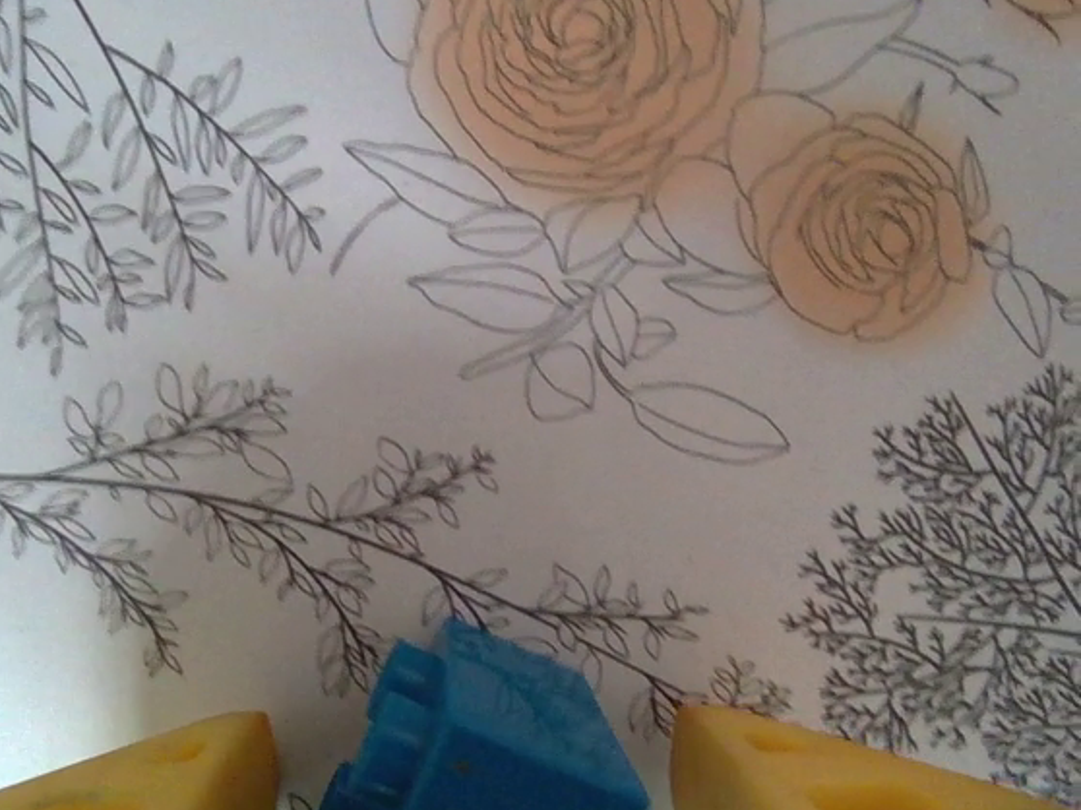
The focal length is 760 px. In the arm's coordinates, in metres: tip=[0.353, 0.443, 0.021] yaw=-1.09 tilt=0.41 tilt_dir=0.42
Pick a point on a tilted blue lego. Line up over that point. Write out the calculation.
Tilted blue lego: at (462, 789)
Going straight down, the gripper lands at: (476, 747)
Gap right in the picture ≈ -0.002 m
Gap up in the picture ≈ 0.007 m, after correcting for the viewing angle (in raw pixels, the point is below the landing spot)
Picture right, in the arm's axes = (cos(yaw), sin(yaw)) = (cos(-1.09), sin(-1.09)) = (0.462, -0.887)
Picture up, in the arm's axes = (-sin(yaw), cos(yaw)) = (0.887, 0.462)
Move = gap right · picture right + gap up · picture up = -0.002 · (0.462, -0.887) + 0.007 · (0.887, 0.462) = (0.005, 0.005) m
Target = tip + move = (0.353, 0.443) + (0.005, 0.005) = (0.358, 0.448) m
Length of the move = √(0.005² + 0.005²) = 0.007 m
Lined up to begin with (within 0.02 m)? 0.007 < 0.02, so yes
